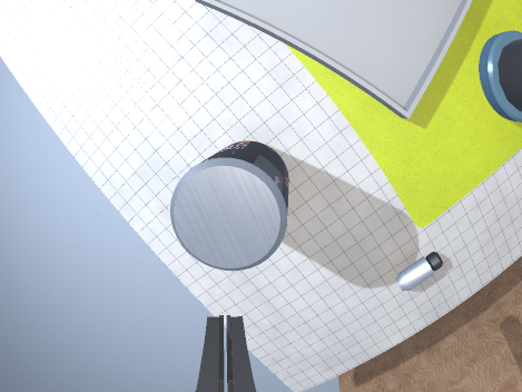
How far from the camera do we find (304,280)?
1.040 ft

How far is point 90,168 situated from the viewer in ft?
1.008

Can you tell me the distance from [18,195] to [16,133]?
11.19 inches

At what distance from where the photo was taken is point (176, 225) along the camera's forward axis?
0.635 ft

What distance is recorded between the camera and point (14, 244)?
1.200 m

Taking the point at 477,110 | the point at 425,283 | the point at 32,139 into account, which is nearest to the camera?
the point at 477,110

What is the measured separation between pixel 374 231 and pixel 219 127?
177mm

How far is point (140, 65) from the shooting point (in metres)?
0.274

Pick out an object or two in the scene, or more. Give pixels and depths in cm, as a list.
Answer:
- can [233,206]: 18.7 cm
- tray [351,10]: 24.1 cm
- plug [419,272]: 28.1 cm

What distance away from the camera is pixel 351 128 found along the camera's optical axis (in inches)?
10.75

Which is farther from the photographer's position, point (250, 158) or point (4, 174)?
point (4, 174)

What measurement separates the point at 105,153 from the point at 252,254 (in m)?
0.206

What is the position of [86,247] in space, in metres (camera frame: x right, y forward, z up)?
(-0.714, 1.149, -0.206)

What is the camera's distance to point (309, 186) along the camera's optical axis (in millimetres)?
291

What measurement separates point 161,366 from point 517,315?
1.420 meters

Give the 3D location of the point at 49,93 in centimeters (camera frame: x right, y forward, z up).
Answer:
(-23.3, 28.8, 12.1)

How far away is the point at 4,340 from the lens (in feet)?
4.757

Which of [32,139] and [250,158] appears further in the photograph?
[32,139]
